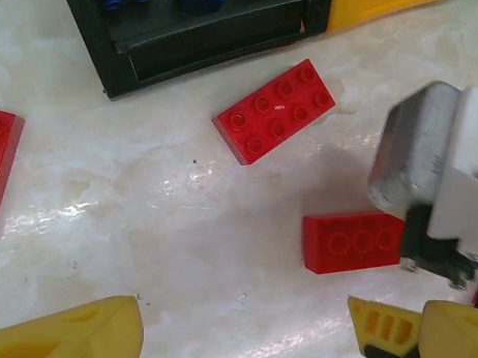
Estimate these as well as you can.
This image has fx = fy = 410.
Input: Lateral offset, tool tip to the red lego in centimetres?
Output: 0.3 cm to the left
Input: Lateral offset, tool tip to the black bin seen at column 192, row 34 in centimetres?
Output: 4.1 cm to the left
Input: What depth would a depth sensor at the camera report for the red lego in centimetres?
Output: about 22.6 cm
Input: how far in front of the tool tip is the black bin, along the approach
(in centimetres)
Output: about 12.8 cm
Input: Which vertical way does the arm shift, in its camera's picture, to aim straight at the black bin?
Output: up
